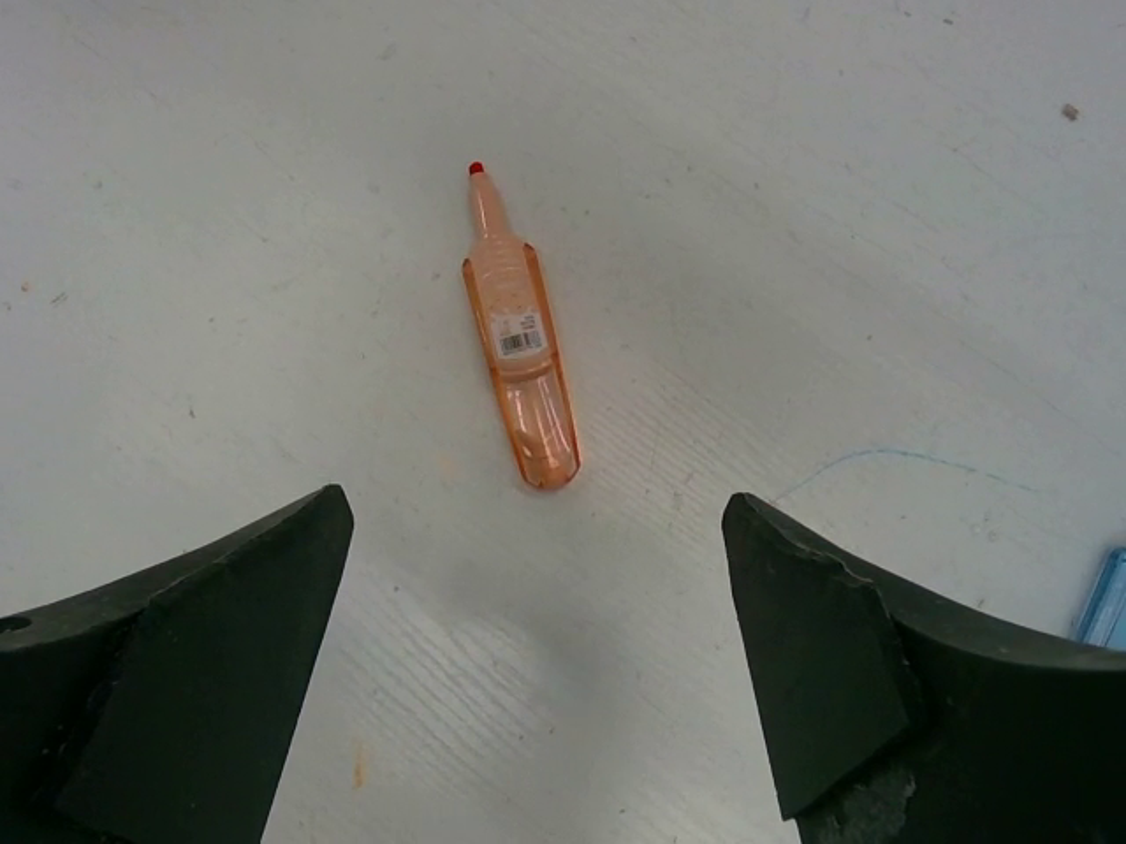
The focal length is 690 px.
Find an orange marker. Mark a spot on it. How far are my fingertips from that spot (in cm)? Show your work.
Where the fingertips would meet: pixel (534, 509), depth ≈ 14.9 cm
Orange marker: pixel (502, 271), depth ≈ 23.3 cm
Forward = object depth − fingertip depth = 23.3 − 14.9 = 8.4 cm
Right of the fingertips ≈ -1.4 cm
Down from the fingertips ≈ -7.1 cm
Total distance = √(forward² + right² + down²) = √(8.4² + (-1.4)² + (-7.1)²) = 11.1 cm
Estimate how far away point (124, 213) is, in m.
0.252
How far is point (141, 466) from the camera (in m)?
0.241
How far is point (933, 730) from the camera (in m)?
0.069
